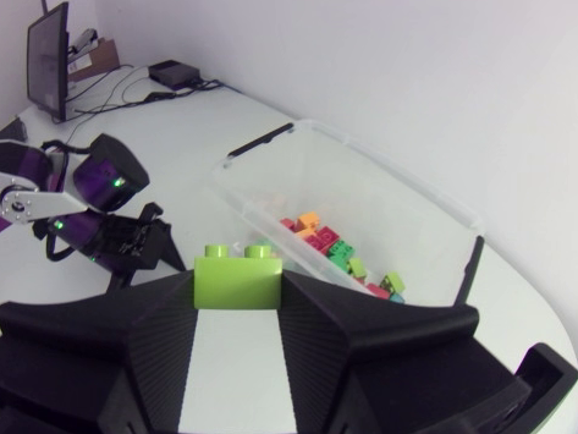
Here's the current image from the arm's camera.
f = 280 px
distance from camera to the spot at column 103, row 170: 20.0 cm
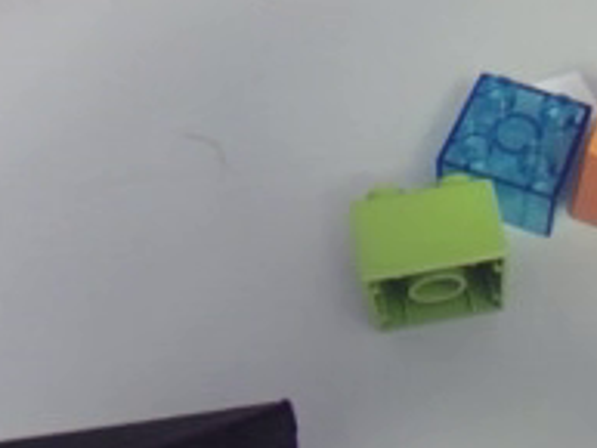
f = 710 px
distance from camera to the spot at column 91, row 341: 18.9 cm
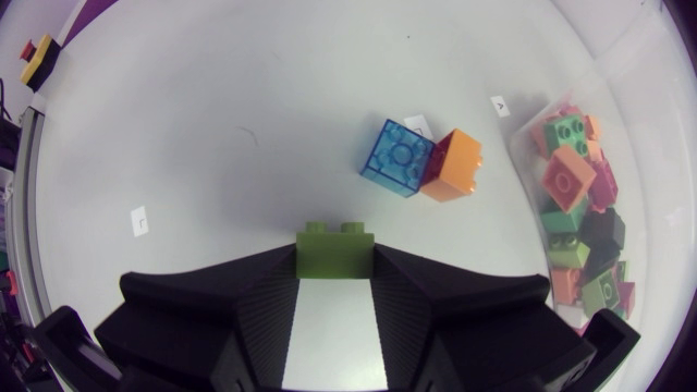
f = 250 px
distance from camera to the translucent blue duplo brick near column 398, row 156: 12.8 cm
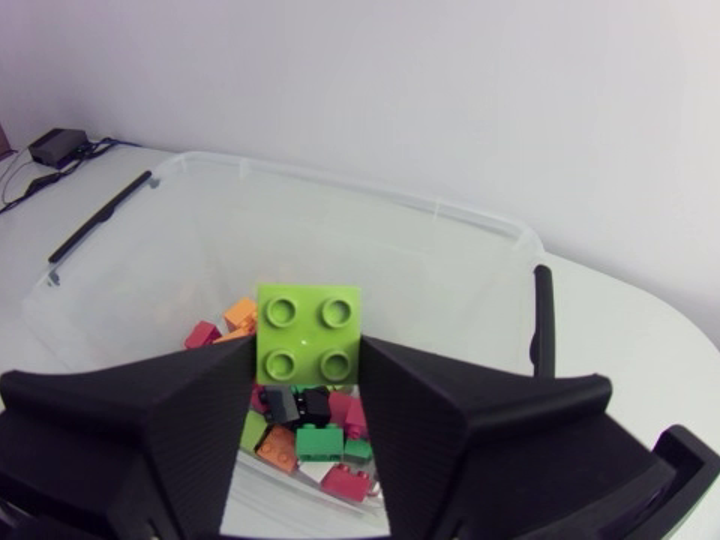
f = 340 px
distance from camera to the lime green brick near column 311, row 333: 9.9 cm
